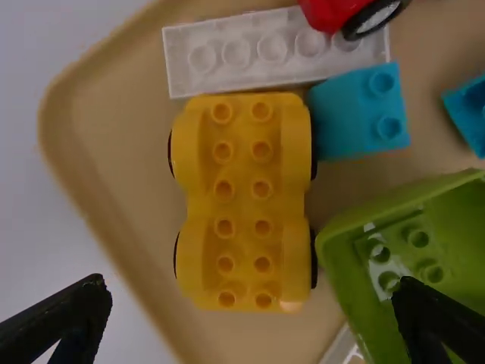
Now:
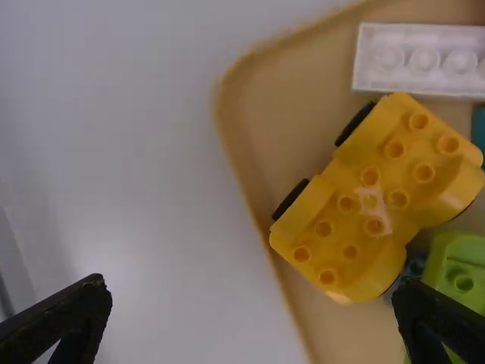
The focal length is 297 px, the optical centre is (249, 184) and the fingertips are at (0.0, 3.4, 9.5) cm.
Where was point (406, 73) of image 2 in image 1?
[226, 70]
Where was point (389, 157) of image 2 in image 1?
[222, 161]
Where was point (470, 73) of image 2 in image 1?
[285, 57]
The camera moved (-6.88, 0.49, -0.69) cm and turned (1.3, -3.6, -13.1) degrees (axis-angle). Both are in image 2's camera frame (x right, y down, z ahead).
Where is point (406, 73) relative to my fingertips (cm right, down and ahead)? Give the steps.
In image 1: (226, 70)
Lens distortion: small
With the camera's turn undone = (226, 70) rotated by (-1.3, 3.6, 13.1) degrees = (270, 78)
Parallax in x = 270 − 406 = -136 px
Pixels from centre = 270 − 249 = 21 px
Depth = (focal length × move right − pixels from centre × move ahead) ÷ parallax = (297 × (-6.88) − 21 × (-0.69)) ÷ (-136) = (-2043.36 − (-14.49)) ÷ (-136) = -2028.87 ÷ (-136) = 14.9 cm
Right of the camera ≈ 8.0 cm
Down from the camera ≈ -5.7 cm
From the fingertips = (right, down, depth) − fingertips = (8.0, -5.7, 14.9) − (0.0, 3.4, 9.5) = (8.0, -9.1, 5.4) cm
Between the fingers? no
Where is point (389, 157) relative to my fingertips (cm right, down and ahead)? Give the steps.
In image 1: (222, 161)
Lens distortion: small
With the camera's turn undone = (222, 161) rotated by (-1.3, 3.6, 13.1) degrees = (246, 164)
Parallax in x = 246 − 389 = -143 px
Pixels from centre = 246 − 249 = -3 px
Depth = (focal length × move right − pixels from centre × move ahead) ÷ parallax = (297 × (-6.88) − (-3) × (-0.69)) ÷ (-143) = (-2043.36 − 2.07) ÷ (-143) = -2045.43 ÷ (-143) = 14.3 cm
Right of the camera = (x − centre x) × depth ÷ focal length = (389 − 249) × 14.3 ÷ 297 = 6.7 cm
Down from the camera = (y − centre y) × depth ÷ focal length = (157 − 184) × 14.3 ÷ 297 = -1.3 cm
From the fingertips = (right, down, depth) − fingertips = (6.7, -1.3, 14.3) − (0.0, 3.4, 9.5) = (6.7, -4.7, 4.8) cm
Between the fingers? no
